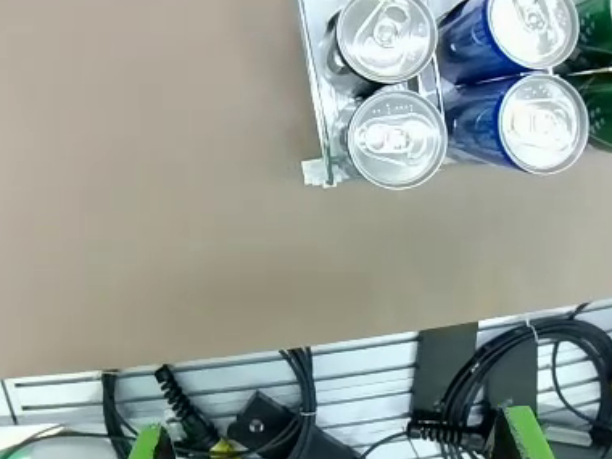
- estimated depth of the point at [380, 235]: 0.435m.
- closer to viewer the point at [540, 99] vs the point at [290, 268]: The point at [540, 99].
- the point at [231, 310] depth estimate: 0.443m.
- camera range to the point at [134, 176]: 0.422m.
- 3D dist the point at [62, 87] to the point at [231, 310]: 0.215m.
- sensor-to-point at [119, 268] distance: 0.435m.
